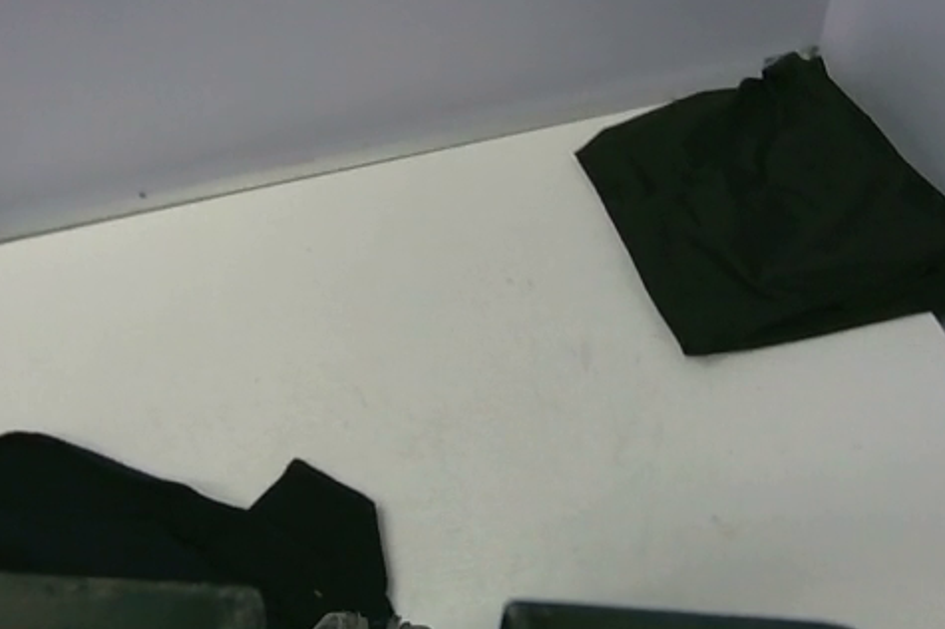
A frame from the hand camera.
is the cloth at (772, 221) thinner than 80 mm across
True or false?
Answer:
False
Where along the depth axis is the cloth at (772, 221), counting from the camera? Roughly is fine. Reply in plain English.
Answer:
In camera coordinates, the cloth at (772, 221) has a depth of 513 mm.
